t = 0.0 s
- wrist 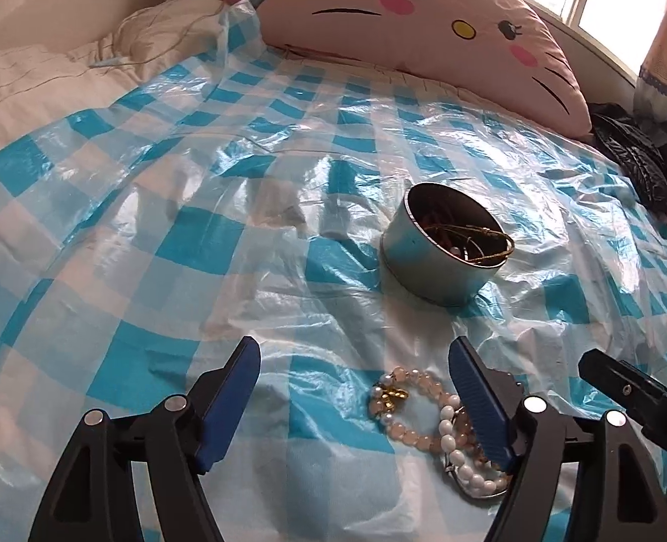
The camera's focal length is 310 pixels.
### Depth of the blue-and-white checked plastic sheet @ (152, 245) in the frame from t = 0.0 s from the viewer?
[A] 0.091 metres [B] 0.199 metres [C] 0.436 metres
[B]

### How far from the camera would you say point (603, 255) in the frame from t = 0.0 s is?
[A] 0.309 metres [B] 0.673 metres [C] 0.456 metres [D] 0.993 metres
[A]

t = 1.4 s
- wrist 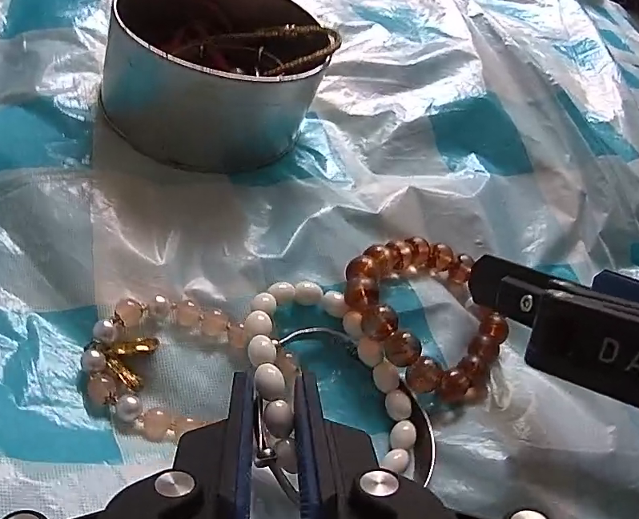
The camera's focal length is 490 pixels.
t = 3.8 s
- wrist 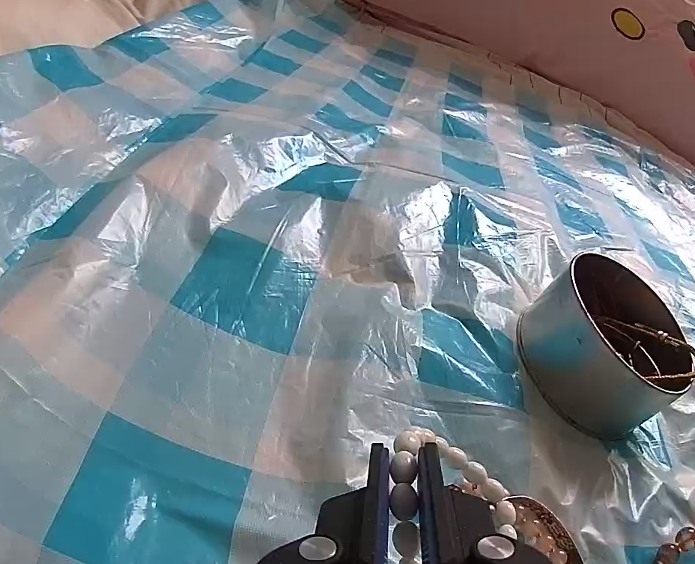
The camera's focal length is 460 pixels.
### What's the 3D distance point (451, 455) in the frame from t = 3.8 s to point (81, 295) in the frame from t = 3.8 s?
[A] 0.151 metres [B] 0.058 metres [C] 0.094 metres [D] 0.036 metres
[A]

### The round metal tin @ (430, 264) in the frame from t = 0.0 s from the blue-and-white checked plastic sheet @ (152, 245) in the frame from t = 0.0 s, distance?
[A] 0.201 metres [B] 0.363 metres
[A]

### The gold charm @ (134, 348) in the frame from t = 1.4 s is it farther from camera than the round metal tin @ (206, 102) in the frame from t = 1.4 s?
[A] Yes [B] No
[B]

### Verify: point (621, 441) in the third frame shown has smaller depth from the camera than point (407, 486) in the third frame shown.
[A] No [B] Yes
[A]

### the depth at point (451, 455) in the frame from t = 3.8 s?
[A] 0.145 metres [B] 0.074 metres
[A]

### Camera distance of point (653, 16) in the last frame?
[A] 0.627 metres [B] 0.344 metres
[A]

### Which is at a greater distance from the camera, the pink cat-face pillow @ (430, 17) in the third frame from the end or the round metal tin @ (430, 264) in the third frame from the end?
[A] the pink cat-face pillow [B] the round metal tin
[A]

